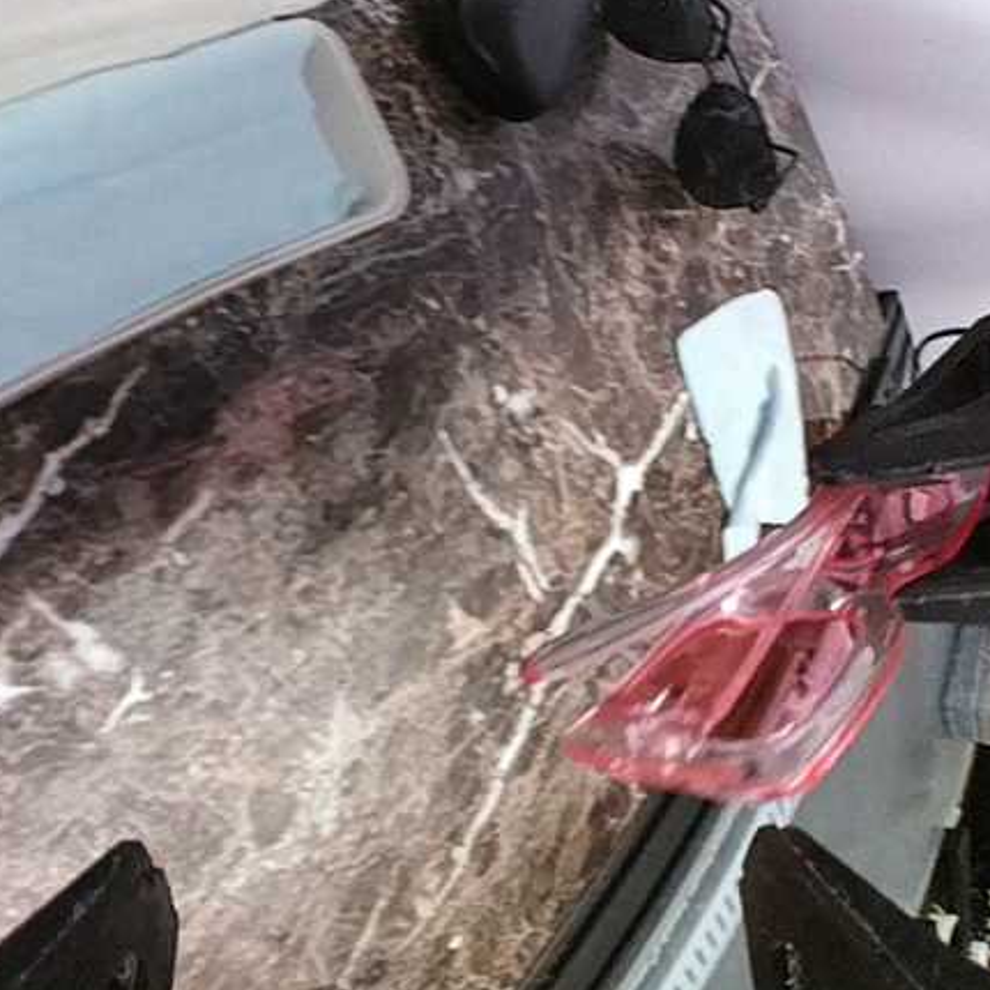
<question>is the black case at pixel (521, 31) left of the jaws
True or false?</question>
<answer>False.</answer>
<question>side-to-side offset of the light blue cloth at pixel (26, 226) from fingertips
No need to be exact. Write numbers in words.</question>
<answer>Ten centimetres to the left.</answer>
<question>How much more forward travel do the fingers need to be level with the light blue cloth at pixel (26, 226)? No need to be exact. Write numbers in words.</question>
<answer>Eleven centimetres.</answer>
<question>How far above or below the gripper's pointing line does the black case sit in the in-hand camera? No need to be exact. Write numbers in words.</question>
<answer>Thirteen centimetres up.</answer>
